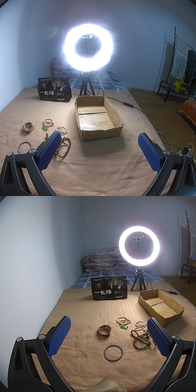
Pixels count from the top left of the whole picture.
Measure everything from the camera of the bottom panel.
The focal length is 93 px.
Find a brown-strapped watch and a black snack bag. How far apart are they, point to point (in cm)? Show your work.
Brown-strapped watch: at (104, 330), depth ≈ 39.6 cm
Black snack bag: at (109, 290), depth ≈ 61.6 cm
Gap across the image ≈ 18.6 cm
Depth gap = 61.6 - 39.6 = 22.0 cm
Straight-line distance = √(gap across the image² + depth gap²) = √(18.6² + 22.0²) = 28.8 cm
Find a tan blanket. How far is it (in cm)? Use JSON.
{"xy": [80, 310], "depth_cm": 53.5}
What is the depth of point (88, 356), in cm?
28.3
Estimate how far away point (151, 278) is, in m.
0.984
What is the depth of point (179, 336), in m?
0.291
